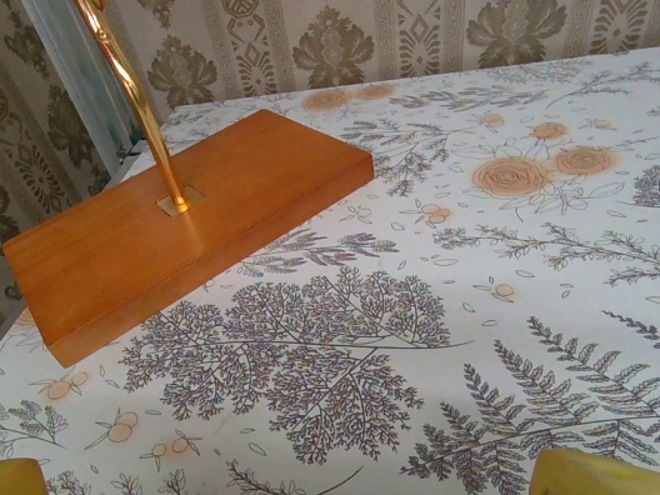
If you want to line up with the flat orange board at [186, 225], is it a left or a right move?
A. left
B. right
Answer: A
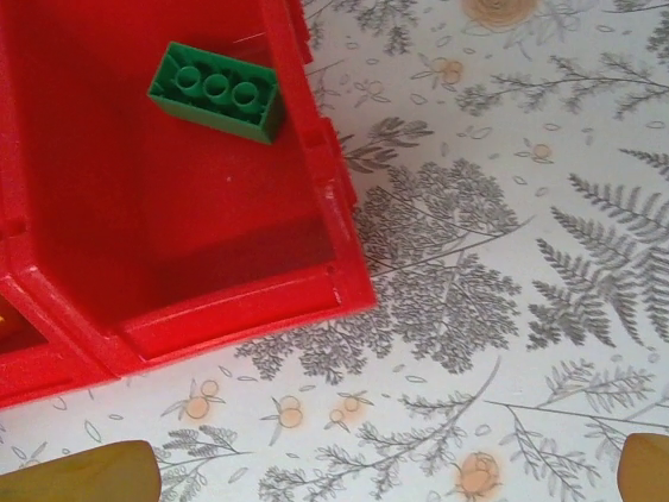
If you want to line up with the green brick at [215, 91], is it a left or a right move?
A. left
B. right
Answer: A
